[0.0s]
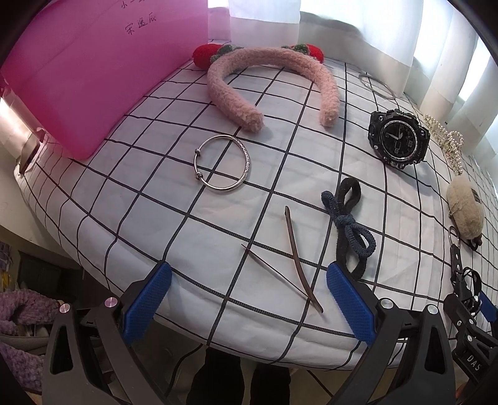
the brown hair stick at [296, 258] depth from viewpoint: 11 cm
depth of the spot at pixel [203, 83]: 20 cm
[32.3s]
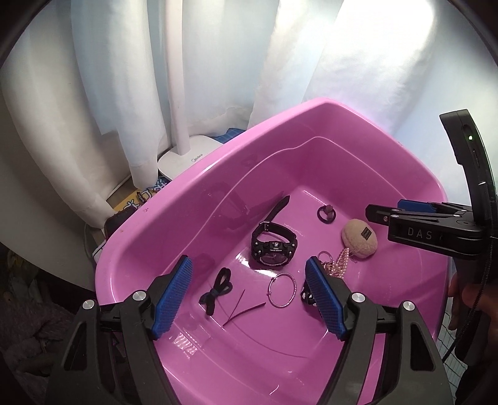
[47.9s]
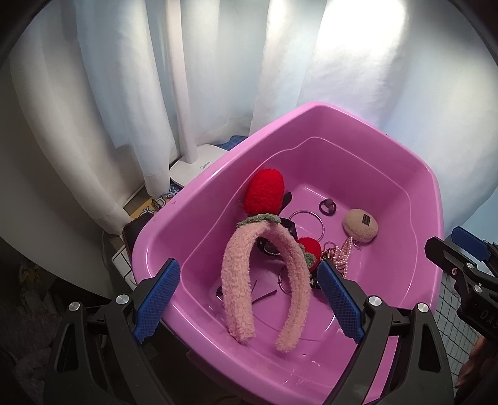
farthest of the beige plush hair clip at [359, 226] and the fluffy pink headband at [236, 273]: the beige plush hair clip
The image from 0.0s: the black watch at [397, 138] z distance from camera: 13 cm
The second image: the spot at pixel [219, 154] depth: 14 cm
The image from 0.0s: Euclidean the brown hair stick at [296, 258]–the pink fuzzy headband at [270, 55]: 25 cm
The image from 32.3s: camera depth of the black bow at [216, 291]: 25 cm
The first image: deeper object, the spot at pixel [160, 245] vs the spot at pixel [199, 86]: the spot at pixel [199, 86]
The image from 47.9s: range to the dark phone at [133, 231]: 33 cm
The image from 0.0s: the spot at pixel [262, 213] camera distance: 13 cm
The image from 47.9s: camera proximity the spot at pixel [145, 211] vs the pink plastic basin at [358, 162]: the pink plastic basin at [358, 162]
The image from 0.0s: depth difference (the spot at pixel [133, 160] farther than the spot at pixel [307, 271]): 4 cm
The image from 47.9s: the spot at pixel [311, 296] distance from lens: 28 cm
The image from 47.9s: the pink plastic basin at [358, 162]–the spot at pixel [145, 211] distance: 43 cm
